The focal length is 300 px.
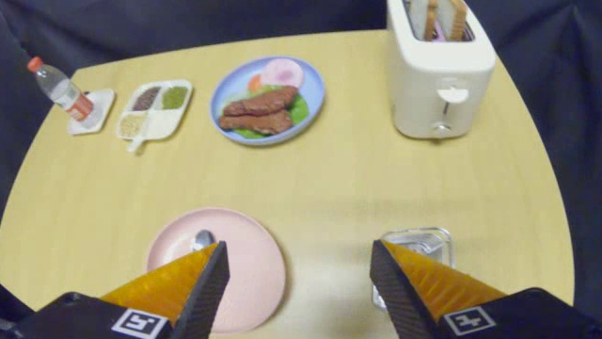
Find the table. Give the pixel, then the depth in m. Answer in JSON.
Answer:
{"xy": [329, 178], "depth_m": 0.431}

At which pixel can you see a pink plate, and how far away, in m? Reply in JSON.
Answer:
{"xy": [254, 263], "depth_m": 0.379}

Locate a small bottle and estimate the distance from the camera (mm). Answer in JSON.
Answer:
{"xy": [60, 89], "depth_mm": 454}

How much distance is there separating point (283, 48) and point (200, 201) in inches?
15.77

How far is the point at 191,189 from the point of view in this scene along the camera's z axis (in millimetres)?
457

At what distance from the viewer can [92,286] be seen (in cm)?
38.5

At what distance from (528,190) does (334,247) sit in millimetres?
297

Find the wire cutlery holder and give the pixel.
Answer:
(417, 239)

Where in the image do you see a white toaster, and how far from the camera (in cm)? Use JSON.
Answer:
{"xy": [438, 70], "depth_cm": 29.5}

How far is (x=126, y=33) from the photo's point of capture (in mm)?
700

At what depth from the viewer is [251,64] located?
542mm

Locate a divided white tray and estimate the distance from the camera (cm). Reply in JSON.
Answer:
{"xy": [154, 110], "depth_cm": 53.6}

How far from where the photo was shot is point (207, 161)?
18.86 inches

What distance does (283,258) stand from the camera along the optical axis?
1.259ft

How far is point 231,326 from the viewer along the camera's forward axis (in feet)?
1.099

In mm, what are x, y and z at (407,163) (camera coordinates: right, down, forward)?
(153, -6, 420)

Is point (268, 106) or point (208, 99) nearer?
point (268, 106)

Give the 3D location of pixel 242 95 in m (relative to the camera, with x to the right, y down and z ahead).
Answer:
(-0.106, -0.149, 0.520)

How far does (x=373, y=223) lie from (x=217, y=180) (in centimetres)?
24.2

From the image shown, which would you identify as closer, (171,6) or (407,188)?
(407,188)

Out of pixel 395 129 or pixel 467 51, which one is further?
pixel 395 129

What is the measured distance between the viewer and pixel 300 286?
0.361 meters

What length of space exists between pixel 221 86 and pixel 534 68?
0.918 m
